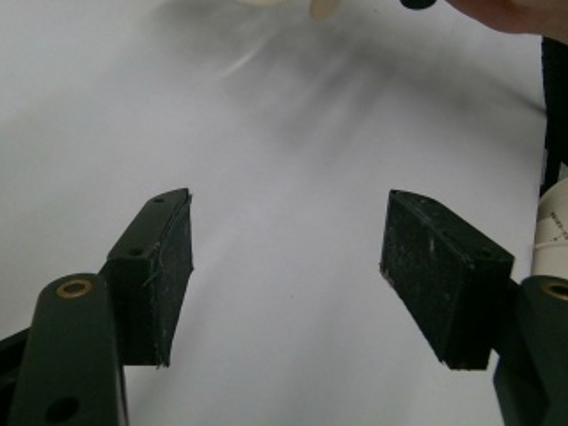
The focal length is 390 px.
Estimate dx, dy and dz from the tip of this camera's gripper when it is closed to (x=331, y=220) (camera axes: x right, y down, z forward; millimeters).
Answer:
(25, 2, 102)

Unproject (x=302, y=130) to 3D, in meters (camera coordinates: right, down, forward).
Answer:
(0.011, -0.050, 0.234)

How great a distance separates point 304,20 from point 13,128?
0.207m

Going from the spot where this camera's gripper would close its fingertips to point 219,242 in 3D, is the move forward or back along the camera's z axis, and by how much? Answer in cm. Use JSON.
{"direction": "forward", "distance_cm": 6.8}

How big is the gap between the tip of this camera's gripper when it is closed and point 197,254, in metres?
0.075

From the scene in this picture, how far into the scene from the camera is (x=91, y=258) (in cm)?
15.3

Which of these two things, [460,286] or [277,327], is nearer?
[460,286]

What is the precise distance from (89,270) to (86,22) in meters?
0.142

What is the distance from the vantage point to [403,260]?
0.099 meters

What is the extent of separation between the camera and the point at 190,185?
0.187 m

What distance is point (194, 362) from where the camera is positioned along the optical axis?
0.503ft

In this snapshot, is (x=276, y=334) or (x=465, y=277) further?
(x=276, y=334)

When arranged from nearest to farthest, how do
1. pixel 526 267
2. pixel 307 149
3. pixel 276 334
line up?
pixel 276 334 < pixel 307 149 < pixel 526 267

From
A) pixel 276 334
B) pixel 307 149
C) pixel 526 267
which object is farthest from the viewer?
pixel 526 267

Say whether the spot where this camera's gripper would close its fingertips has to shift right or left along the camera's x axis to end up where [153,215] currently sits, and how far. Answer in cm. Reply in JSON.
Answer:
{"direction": "left", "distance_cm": 3.1}

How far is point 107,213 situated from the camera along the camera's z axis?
0.537 feet

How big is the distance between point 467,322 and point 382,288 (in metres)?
0.133

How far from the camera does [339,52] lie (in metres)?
0.280

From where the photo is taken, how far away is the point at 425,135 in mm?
279

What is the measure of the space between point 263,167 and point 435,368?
13.6 cm

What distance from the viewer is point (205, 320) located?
16.2 centimetres

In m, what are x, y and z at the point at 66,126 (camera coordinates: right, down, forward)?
(-0.103, -0.041, 0.173)

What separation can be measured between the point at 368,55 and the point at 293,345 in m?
0.220

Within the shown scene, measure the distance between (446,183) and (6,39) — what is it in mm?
269

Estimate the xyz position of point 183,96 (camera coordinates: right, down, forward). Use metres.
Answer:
(-0.055, -0.064, 0.208)

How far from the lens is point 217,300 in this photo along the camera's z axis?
16.8 centimetres

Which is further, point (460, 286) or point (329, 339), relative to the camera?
point (329, 339)
